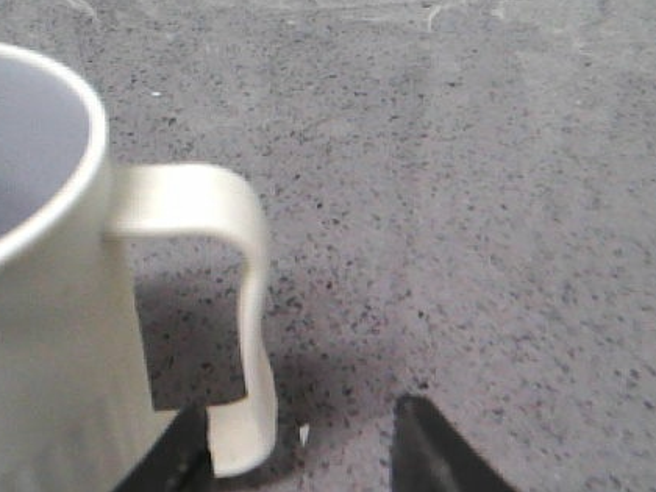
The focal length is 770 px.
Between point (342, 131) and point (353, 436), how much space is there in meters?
0.14

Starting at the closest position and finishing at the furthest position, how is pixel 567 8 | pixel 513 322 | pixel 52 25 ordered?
pixel 513 322, pixel 52 25, pixel 567 8

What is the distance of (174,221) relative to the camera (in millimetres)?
125

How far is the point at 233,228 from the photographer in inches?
4.97

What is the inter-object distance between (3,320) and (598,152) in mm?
245

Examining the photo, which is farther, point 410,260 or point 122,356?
point 410,260

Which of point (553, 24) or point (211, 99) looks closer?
point (211, 99)

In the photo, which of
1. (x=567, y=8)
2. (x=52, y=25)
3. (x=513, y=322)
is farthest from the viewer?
(x=567, y=8)

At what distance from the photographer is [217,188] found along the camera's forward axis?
131 mm

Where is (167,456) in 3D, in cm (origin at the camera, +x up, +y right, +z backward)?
(-2.6, -2.0, -9.4)

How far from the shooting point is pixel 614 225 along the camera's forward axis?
0.26 meters

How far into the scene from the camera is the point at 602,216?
0.27 metres

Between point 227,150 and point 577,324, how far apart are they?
141 millimetres

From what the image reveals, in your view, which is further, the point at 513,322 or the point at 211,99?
the point at 211,99

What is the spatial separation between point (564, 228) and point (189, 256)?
12.5 centimetres

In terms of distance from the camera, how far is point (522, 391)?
208mm

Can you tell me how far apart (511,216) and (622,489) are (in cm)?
10.4

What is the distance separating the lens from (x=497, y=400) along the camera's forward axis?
8.07 inches

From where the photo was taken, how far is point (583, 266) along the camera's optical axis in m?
0.25

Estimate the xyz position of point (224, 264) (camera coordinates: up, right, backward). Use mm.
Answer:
(-6, -33, -242)

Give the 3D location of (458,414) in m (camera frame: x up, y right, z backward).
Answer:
(-0.044, 0.034, -0.201)

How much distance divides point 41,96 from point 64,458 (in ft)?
0.21

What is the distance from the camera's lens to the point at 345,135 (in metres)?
0.30
